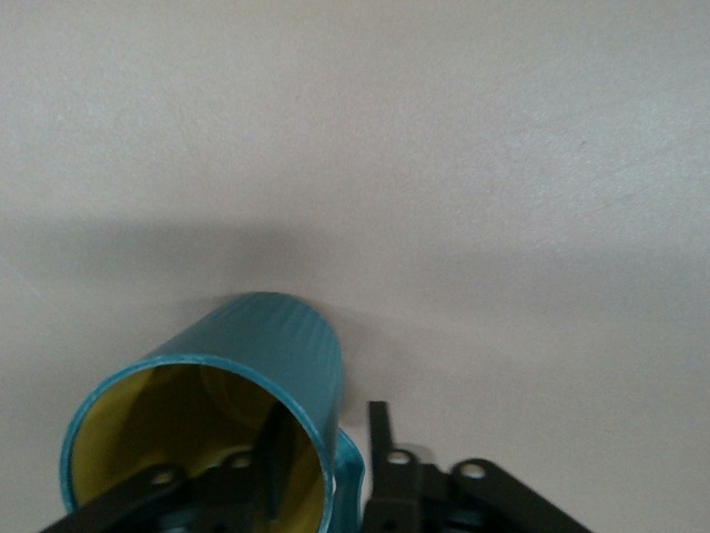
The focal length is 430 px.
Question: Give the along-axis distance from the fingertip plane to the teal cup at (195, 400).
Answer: about 3.4 centimetres

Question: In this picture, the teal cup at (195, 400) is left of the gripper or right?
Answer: left

